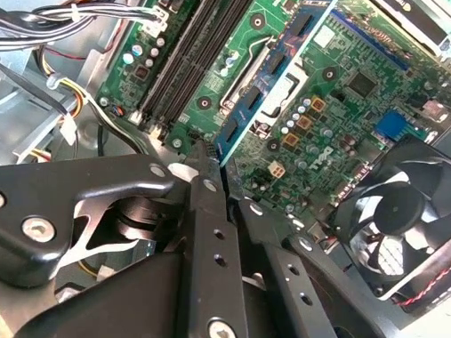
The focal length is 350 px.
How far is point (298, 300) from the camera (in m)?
0.084
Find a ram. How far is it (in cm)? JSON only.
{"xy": [269, 84], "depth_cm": 15.2}
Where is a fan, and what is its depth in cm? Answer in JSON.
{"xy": [398, 228], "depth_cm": 23.2}
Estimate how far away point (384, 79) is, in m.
0.293
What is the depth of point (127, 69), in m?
0.285
